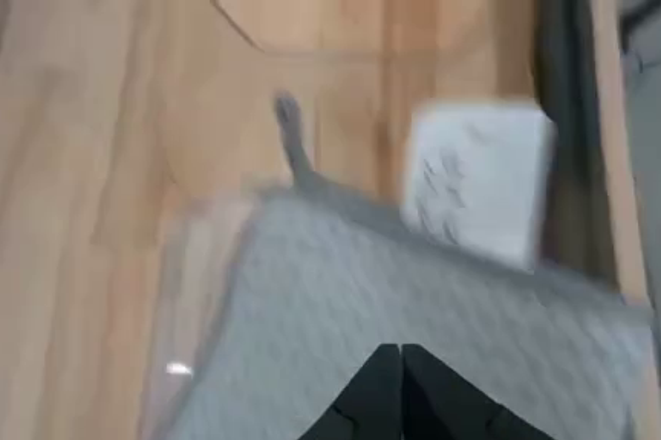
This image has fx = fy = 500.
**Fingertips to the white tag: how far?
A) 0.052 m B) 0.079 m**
A

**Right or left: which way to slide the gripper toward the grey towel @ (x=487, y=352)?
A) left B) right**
B

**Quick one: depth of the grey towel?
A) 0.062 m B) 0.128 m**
B

